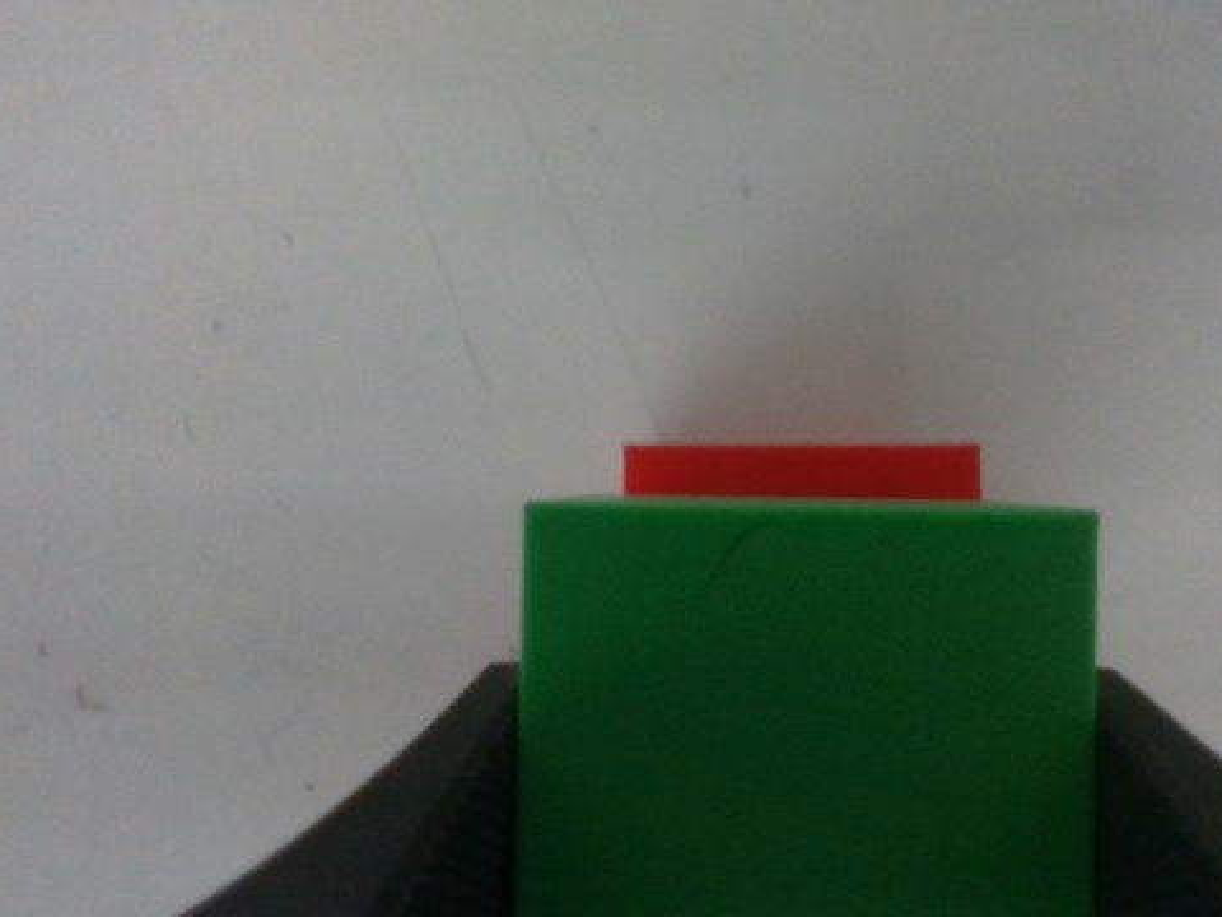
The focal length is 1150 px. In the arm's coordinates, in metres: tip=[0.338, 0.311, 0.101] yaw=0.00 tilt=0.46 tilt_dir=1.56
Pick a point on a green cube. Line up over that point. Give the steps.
Green cube: at (808, 701)
Where the gripper would land: (790, 763)
Error right in the picture ≈ 0.001 m
Error up in the picture ≈ 0.008 m
Picture right, in the arm's axes = (cos(yaw), sin(yaw)) = (cos(0.00), sin(0.00)) = (1.000, 0.000)
Picture up, in the arm's axes = (-sin(yaw), cos(yaw)) = (0.000, 1.000)
Move = error right × picture right + error up × picture up = 0.001 × (1.000, 0.000) + 0.008 × (0.000, 1.000) = (0.001, 0.008) m
Goal = tip + move = (0.338, 0.311) + (0.001, 0.008) = (0.339, 0.319) m
Length of the move = √(0.001² + 0.008²) = 0.008 m
Lined up to begin with (within 0.02 m)? 0.008 < 0.02, so yes
